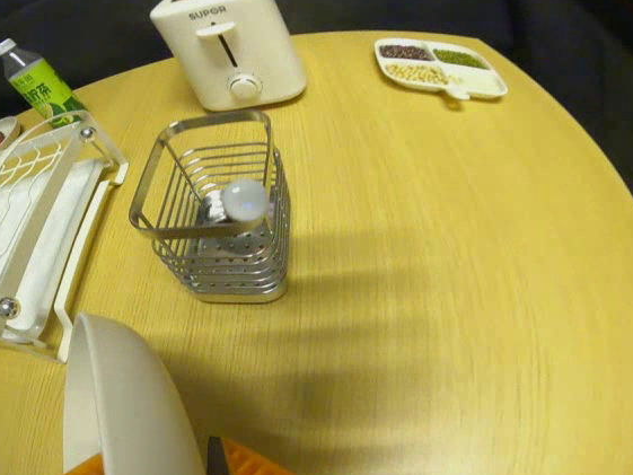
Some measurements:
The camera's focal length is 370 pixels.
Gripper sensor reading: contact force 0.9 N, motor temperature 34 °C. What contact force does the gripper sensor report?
0.9 N
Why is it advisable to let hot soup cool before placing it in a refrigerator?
Hot soup can raise the temperature inside the refrigerator and warm the other food stored there.
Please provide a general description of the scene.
A light wooden table with a curved edge holds a metal wire basket, a white toaster, and a divided white plate containing small beans or grains. A white rack and a green-labelled bottle are on the left, while part of a white and orange object is visible at the lower left. The background beyond the table is dark.
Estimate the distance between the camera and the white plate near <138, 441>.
Around 7.4 cm
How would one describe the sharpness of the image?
Slightly soft
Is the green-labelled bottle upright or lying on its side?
Upright
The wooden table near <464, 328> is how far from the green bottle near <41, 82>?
Around 54.6 cm
